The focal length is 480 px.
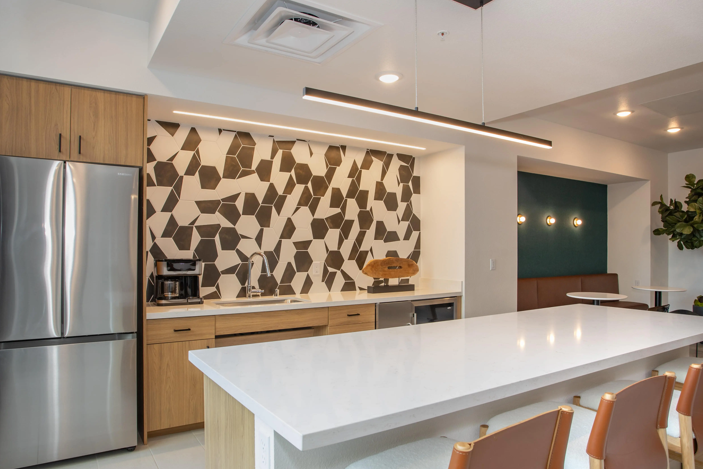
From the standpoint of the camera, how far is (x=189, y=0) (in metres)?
2.35

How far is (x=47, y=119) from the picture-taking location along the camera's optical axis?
278 cm

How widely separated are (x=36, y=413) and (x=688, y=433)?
10.3 ft

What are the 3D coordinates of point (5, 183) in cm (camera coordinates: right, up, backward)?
(-188, 27, -260)

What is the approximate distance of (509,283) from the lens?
16.4 ft

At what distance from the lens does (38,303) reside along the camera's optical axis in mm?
2662

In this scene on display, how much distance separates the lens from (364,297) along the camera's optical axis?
404cm

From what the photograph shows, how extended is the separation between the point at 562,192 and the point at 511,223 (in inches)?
77.1

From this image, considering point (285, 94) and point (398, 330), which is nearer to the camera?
point (398, 330)

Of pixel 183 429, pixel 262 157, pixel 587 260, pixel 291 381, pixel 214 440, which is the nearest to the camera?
pixel 291 381

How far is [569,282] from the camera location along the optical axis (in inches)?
244

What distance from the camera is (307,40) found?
2.74 meters

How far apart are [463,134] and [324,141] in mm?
1297

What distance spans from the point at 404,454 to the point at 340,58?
2.38 metres

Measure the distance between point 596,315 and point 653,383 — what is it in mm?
1562

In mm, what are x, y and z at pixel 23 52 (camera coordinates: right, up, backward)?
(-1842, 1016, -2725)

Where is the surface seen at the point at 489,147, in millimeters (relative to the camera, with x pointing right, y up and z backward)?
(1372, 853, -4836)

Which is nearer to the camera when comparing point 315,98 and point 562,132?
point 315,98

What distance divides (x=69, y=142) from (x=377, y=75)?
77.3 inches

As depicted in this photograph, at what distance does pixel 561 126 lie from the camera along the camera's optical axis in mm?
5396

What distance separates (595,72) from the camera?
3224 mm

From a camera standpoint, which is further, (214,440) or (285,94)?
(285,94)

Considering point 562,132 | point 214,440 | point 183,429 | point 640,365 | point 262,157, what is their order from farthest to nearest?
1. point 562,132
2. point 262,157
3. point 183,429
4. point 640,365
5. point 214,440
